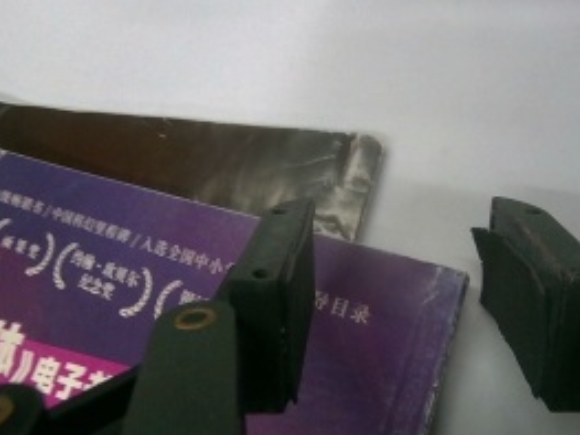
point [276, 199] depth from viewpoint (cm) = 14
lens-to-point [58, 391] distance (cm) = 13
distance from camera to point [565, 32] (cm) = 12
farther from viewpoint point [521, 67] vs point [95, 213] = point [95, 213]
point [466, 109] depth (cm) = 12
